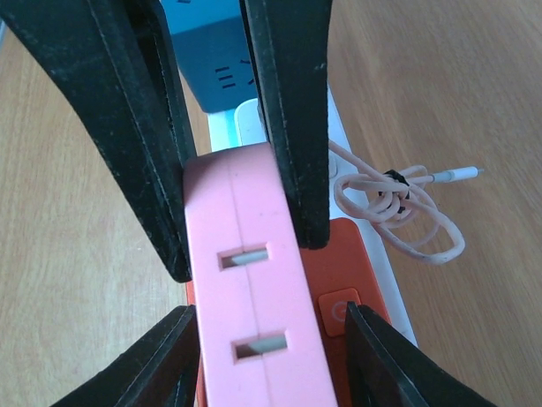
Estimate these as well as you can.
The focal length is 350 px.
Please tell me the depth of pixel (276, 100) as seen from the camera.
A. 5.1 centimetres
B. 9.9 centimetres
A. 5.1 centimetres
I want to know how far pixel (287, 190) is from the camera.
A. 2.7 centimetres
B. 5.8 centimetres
B. 5.8 centimetres
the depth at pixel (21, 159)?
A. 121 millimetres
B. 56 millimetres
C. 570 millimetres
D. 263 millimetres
D. 263 millimetres
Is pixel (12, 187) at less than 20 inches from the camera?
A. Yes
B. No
A. Yes
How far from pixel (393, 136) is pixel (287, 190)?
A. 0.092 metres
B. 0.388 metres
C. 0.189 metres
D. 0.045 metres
C. 0.189 metres
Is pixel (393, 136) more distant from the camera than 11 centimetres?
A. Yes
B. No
A. Yes
